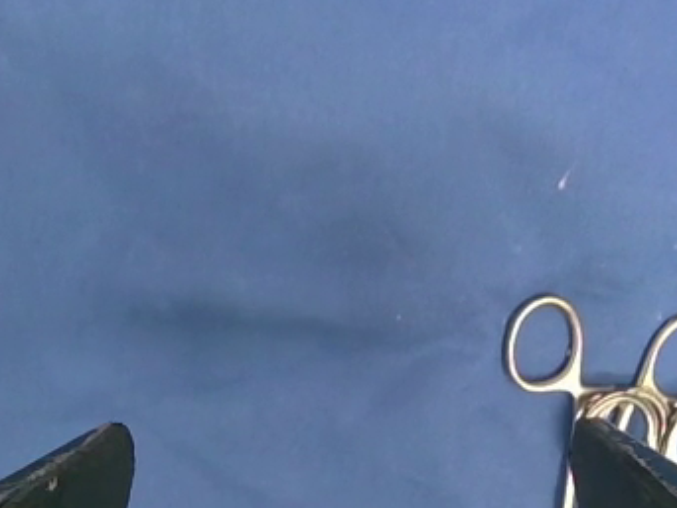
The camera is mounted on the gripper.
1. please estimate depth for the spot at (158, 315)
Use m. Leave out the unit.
0.209
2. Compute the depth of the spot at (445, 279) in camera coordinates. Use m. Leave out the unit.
0.214
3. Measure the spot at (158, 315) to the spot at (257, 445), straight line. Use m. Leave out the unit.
0.046
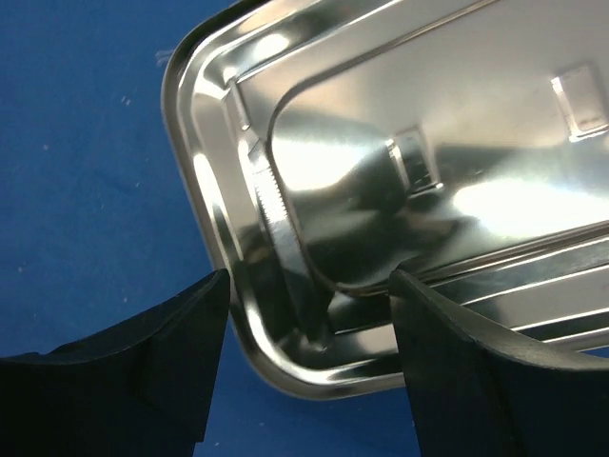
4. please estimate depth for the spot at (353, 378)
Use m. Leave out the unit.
0.157
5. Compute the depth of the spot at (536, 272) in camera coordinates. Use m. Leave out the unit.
0.136
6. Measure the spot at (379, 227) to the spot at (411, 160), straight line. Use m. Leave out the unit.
0.028
